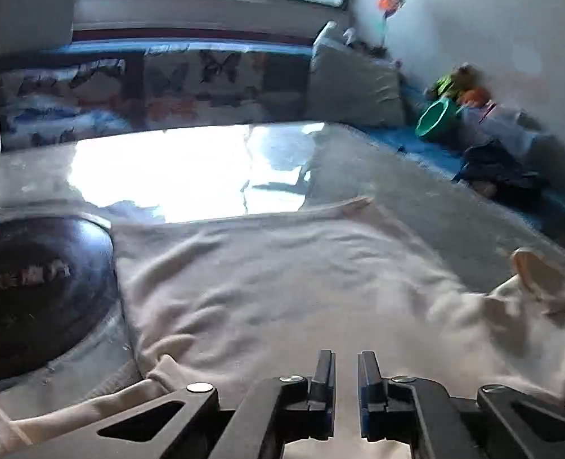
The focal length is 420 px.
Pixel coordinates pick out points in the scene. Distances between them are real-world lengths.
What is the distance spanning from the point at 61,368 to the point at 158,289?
9.5 centimetres

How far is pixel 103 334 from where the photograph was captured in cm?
26.3

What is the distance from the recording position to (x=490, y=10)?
1954 mm

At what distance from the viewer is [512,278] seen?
352 millimetres

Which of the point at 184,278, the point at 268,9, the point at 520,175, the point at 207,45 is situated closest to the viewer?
the point at 184,278

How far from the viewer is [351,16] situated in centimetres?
296.4

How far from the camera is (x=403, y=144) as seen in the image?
1950mm

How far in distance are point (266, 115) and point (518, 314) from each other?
6.380 ft

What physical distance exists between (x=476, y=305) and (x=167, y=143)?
1.627 feet

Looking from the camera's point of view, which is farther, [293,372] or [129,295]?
[129,295]

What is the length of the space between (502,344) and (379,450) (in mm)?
138

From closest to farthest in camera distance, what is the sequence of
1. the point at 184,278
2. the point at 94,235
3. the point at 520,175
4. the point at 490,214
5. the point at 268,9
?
1. the point at 184,278
2. the point at 94,235
3. the point at 490,214
4. the point at 520,175
5. the point at 268,9

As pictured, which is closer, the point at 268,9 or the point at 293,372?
the point at 293,372

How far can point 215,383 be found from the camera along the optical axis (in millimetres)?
228

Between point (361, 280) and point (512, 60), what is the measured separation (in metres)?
2.186

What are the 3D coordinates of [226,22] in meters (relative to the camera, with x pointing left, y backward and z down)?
(0.412, -2.550, -1.377)

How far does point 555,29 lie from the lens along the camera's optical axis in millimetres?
1642

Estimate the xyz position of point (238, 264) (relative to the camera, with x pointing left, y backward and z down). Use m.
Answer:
(0.036, -0.339, 0.028)

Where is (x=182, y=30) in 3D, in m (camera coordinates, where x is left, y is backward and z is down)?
(0.624, -2.240, -1.168)

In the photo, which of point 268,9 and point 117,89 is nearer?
point 117,89

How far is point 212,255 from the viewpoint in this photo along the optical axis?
34.6cm

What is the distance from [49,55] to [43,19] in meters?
0.214

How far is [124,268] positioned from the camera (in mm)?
313
